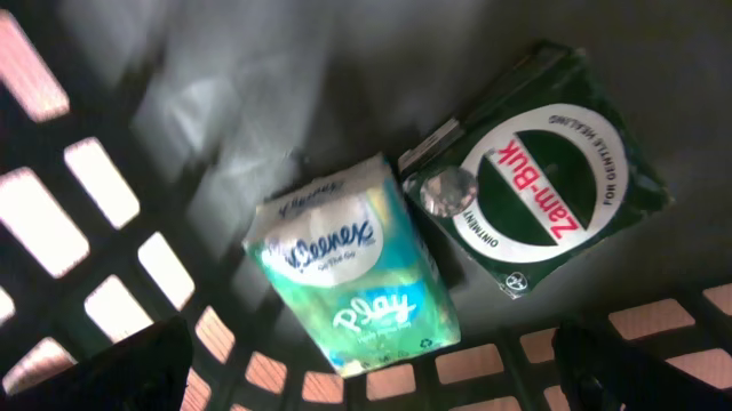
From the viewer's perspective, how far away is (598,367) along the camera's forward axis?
0.077m

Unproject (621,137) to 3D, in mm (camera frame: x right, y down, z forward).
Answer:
(79, -22, 114)

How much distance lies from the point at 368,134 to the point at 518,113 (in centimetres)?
5.0

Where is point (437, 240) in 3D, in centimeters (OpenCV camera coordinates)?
(2.8, 1.4, 15.2)

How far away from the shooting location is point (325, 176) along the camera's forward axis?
14.0 cm

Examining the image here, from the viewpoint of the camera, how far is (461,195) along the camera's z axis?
12.3 cm

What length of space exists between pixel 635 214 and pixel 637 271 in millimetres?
51

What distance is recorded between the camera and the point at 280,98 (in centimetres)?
12.8

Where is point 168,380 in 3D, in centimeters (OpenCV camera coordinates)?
(-4.6, 4.1, 8.6)

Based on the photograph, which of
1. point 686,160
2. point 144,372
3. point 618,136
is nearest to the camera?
point 144,372

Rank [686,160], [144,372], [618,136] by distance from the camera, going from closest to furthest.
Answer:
[144,372] < [618,136] < [686,160]

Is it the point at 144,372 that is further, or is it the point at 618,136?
the point at 618,136

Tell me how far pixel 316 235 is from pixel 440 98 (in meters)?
0.063

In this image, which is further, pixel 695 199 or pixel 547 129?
pixel 695 199

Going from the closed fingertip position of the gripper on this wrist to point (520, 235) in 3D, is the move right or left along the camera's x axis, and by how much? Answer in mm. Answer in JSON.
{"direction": "right", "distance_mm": 53}

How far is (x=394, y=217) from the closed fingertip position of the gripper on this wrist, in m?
0.041

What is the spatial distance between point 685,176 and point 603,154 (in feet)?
0.167

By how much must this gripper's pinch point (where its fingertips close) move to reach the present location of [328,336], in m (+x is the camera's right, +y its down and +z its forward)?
(-0.014, 0.014, 0.041)

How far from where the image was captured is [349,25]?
0.380 ft

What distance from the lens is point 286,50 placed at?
12.0 centimetres

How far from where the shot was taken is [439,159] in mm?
122

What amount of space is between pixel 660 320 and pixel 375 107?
148mm

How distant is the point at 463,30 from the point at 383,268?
0.081 m

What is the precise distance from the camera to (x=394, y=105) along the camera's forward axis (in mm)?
128

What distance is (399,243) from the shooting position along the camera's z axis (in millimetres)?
123

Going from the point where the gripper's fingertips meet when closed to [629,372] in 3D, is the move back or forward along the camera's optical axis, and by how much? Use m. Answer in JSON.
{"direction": "back", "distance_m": 0.027}
